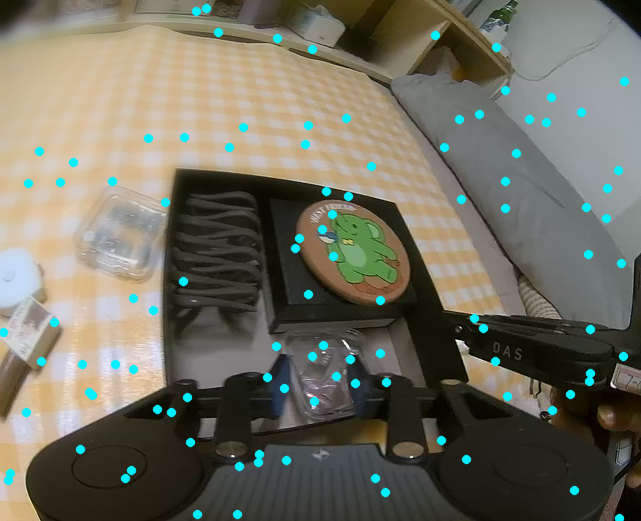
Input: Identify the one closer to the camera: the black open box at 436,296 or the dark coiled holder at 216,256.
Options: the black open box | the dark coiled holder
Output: the dark coiled holder
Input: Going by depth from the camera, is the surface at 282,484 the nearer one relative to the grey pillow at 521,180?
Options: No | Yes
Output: Yes
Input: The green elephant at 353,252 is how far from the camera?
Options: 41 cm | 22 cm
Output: 22 cm
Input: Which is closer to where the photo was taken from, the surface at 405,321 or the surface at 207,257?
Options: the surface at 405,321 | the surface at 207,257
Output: the surface at 207,257
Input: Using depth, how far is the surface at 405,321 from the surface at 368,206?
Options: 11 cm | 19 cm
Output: 11 cm
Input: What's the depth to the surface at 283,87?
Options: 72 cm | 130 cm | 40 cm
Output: 40 cm
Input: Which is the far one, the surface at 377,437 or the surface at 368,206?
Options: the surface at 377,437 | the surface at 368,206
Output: the surface at 368,206
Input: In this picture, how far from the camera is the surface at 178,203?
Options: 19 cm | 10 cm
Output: 19 cm
